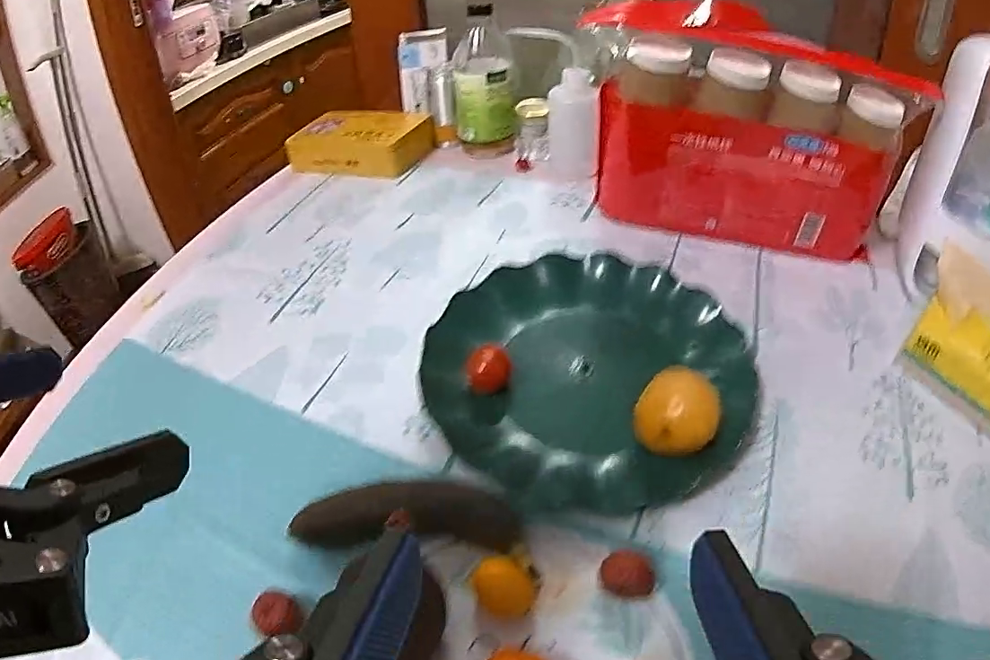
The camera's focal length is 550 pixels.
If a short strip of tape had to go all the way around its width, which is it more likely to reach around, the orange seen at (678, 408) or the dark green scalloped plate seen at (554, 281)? the orange
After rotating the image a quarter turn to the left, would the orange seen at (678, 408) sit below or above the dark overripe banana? above
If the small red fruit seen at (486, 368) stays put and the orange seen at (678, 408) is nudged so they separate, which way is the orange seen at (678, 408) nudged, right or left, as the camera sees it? right
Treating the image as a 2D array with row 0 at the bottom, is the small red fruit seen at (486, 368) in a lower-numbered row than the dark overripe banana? no
